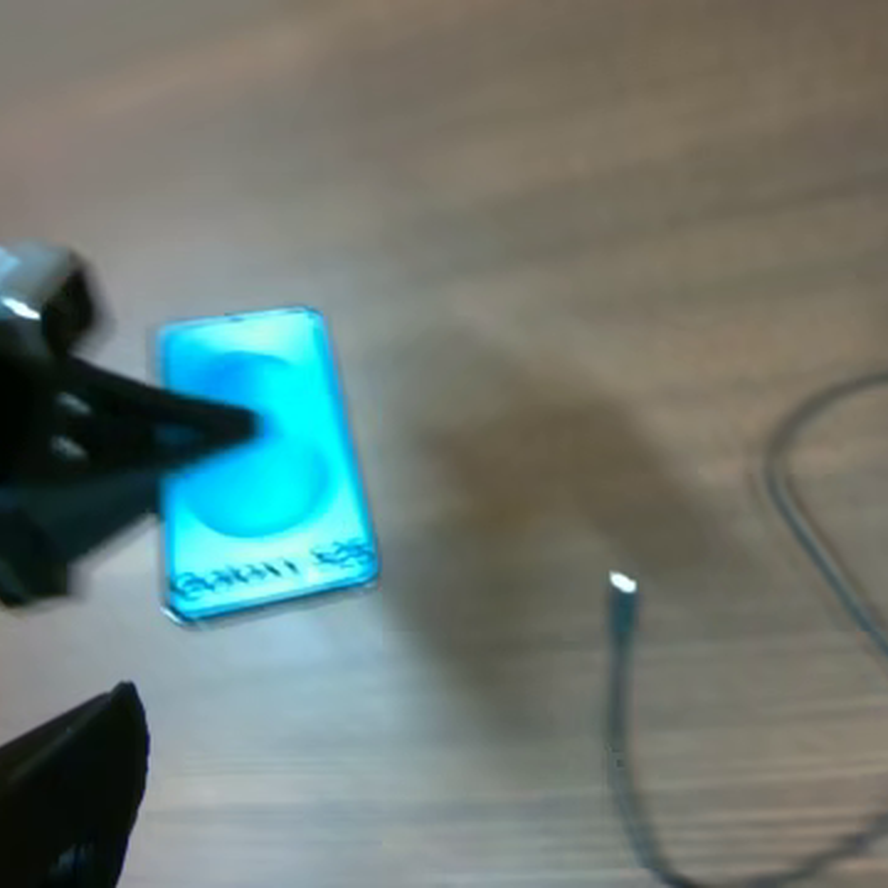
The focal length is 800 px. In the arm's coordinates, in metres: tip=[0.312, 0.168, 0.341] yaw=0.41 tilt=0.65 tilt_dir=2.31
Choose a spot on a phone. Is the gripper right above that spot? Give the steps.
Phone: at (270, 541)
Where the gripper would land: (690, 623)
Error right in the image ≈ -0.134 m
Error up in the image ≈ 0.033 m
Image right, in the arm's axes = (cos(yaw), sin(yaw)) = (cos(0.41), sin(0.41)) = (0.917, 0.399)
Image up, in the arm's axes = (-sin(yaw), cos(yaw)) = (-0.399, 0.917)
Move = error right × image right + error up × image up = -0.134 × (0.917, 0.399) + 0.033 × (-0.399, 0.917) = (-0.136, -0.023) m
Target = tip + move = (0.312, 0.168) + (-0.136, -0.023) = (0.176, 0.145) m
Distance to move = √((-0.136)² + (-0.023)²) = 0.138 m
Lined up (within 0.02 m)? 0.138 ≥ 0.02, so no
